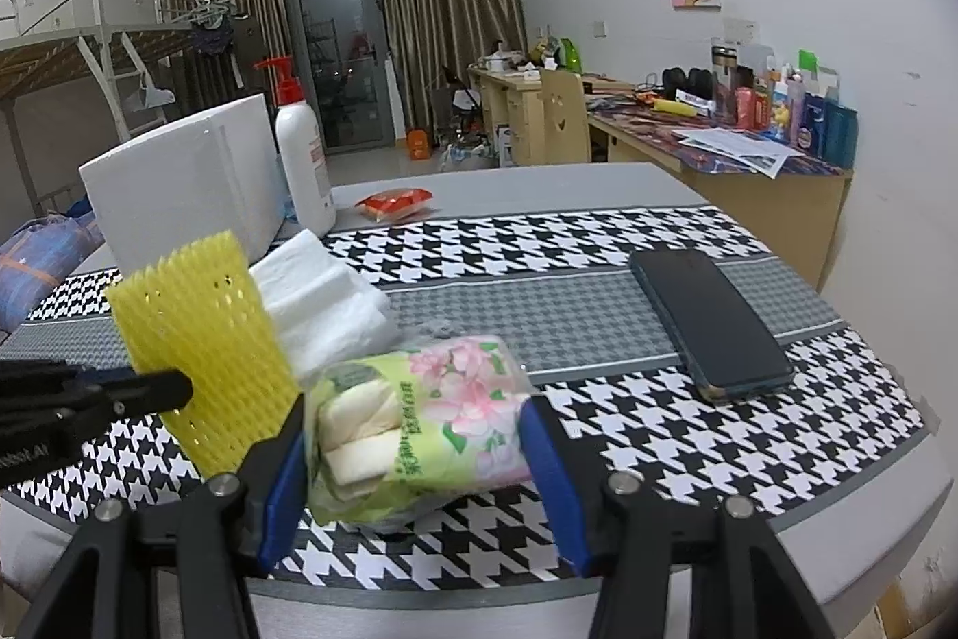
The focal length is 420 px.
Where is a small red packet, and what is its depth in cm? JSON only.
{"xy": [392, 205], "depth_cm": 43.4}
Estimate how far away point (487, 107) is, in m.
2.639
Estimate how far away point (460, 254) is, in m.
0.372
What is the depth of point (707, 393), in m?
0.190
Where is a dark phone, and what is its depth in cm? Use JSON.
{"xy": [731, 354], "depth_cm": 20.3}
